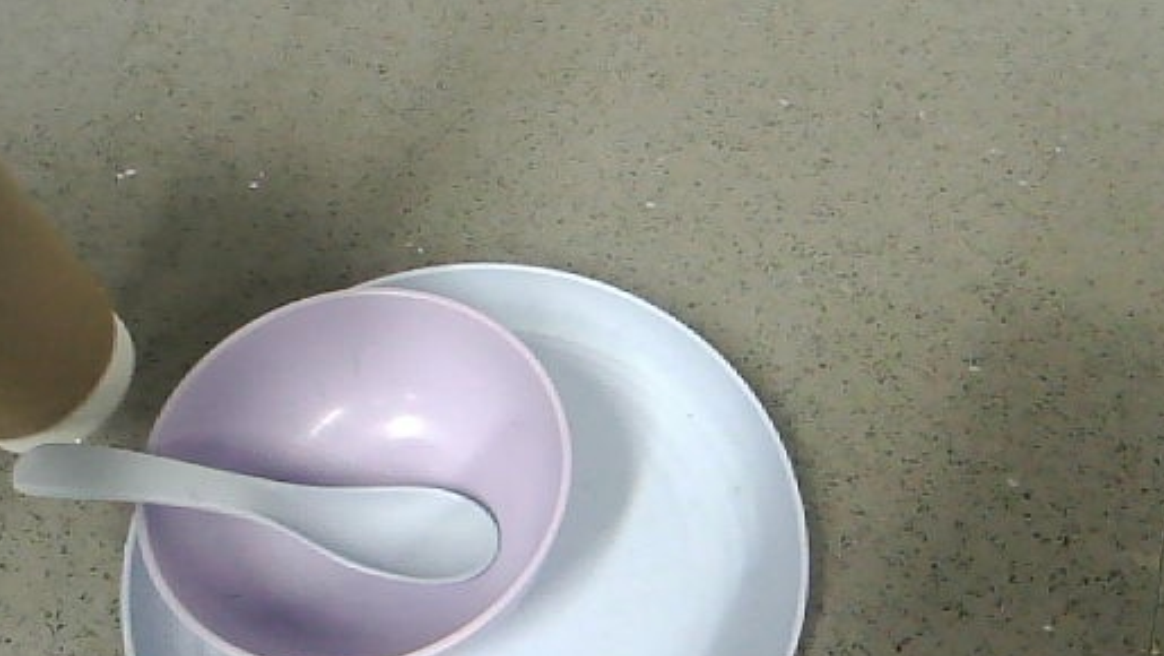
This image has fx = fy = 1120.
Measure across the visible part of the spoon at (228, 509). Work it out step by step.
Physical size: about 14.9 cm
Edges: (14, 483), (499, 543)
Size in pixels = sqrt((499 - 14)^2 + (543 - 483)^2) = 489 px
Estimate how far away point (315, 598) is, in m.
0.372
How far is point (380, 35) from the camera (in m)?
0.525
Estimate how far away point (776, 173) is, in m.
0.484
